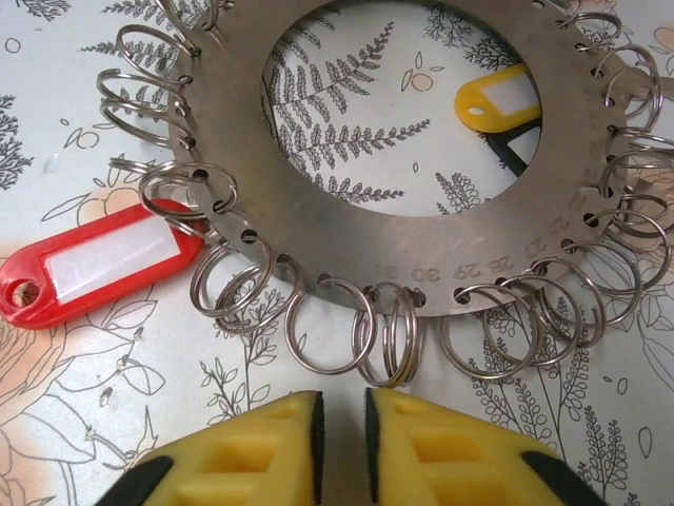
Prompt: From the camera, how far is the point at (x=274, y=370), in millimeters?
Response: approximately 99 millimeters

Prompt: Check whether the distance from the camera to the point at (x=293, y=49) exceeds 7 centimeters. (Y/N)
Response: Y

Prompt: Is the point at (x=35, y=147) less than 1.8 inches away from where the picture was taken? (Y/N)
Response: N

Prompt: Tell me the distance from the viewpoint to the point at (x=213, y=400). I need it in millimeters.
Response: approximately 96 millimeters

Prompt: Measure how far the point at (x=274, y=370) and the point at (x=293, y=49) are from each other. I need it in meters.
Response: approximately 0.103 meters

